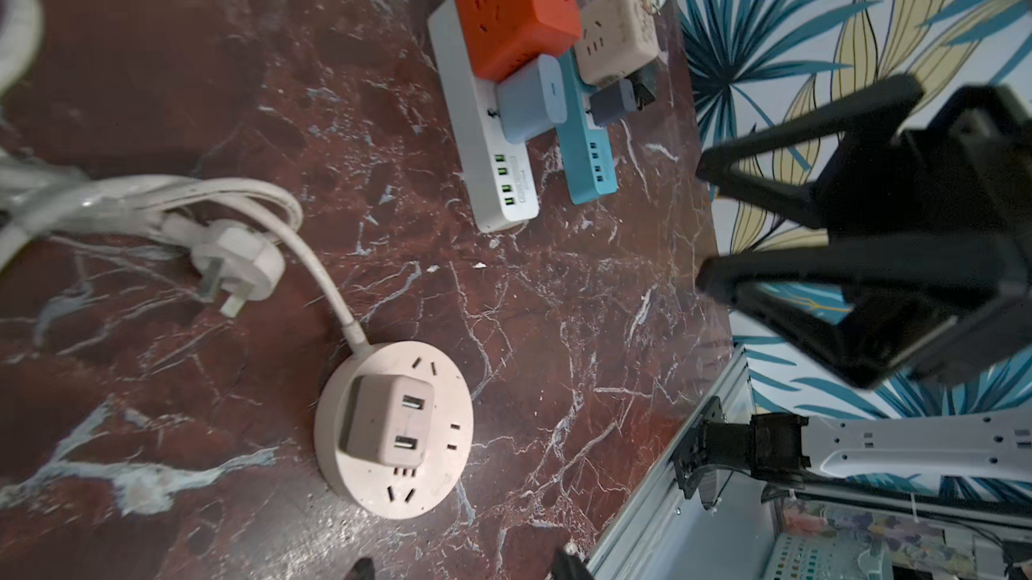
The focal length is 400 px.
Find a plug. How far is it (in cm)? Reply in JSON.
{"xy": [237, 258], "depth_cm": 18.0}
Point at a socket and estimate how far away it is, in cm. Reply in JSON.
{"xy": [493, 160], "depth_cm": 30.6}
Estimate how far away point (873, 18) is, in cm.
58.0
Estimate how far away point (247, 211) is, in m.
0.192
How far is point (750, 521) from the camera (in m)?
0.769
